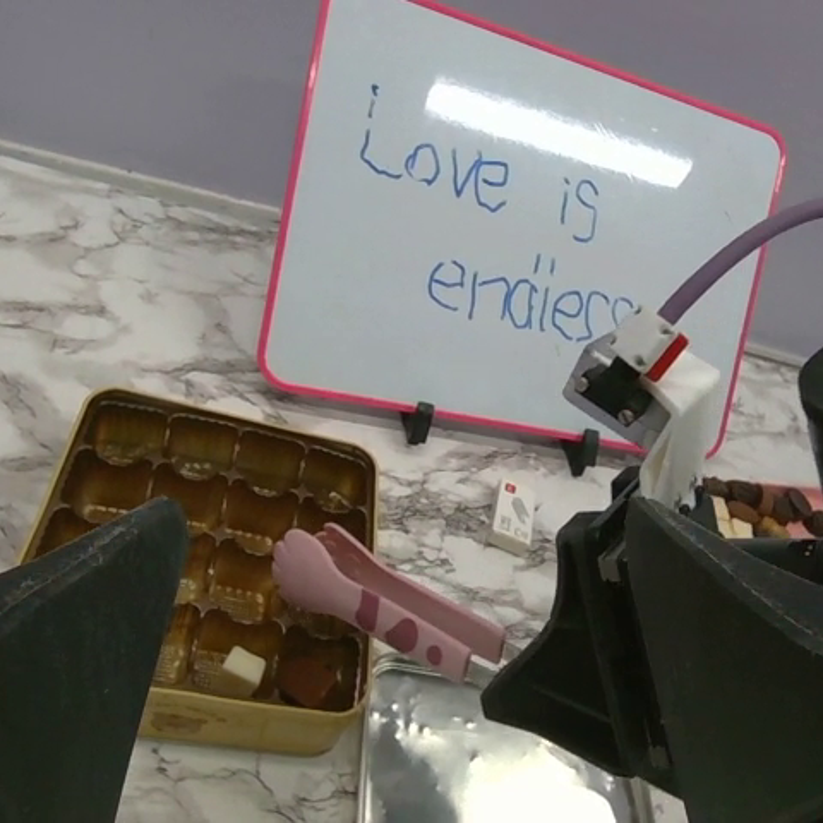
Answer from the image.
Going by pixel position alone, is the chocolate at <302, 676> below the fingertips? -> Yes.
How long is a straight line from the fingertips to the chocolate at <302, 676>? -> That's about 28.2 centimeters.
